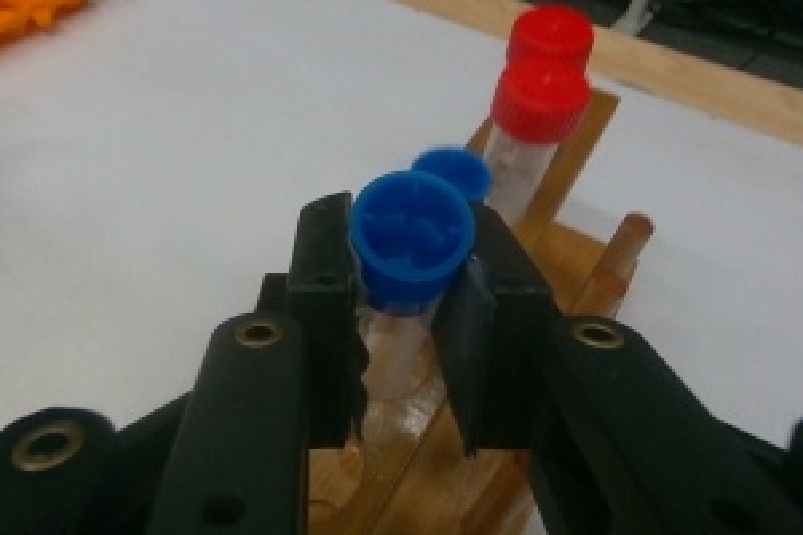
How wide is the red cap @ (539, 100), so I know how far to open the claw?
Answer: The red cap @ (539, 100) is roughly 1.8 centimetres across.
Which is the far one, the red cap @ (539, 100) or the blue cap @ (410, 220)?
Answer: Of the red cap @ (539, 100) and the blue cap @ (410, 220), the one sitting further away is the red cap.
